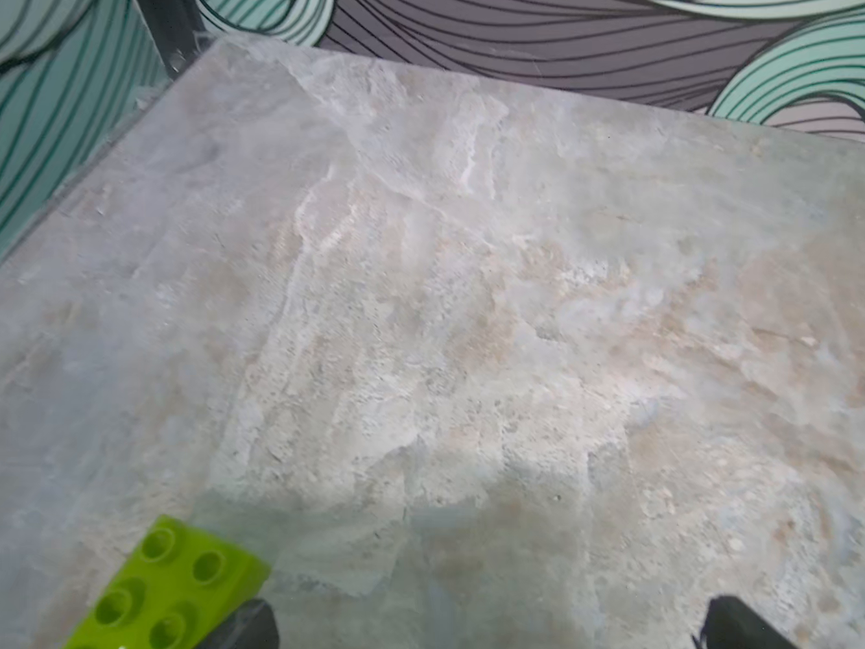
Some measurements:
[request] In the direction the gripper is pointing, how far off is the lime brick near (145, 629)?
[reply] approximately 0.015 m
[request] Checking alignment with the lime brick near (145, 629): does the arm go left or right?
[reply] left
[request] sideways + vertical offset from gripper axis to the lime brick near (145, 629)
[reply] left 0.096 m, down 0.029 m
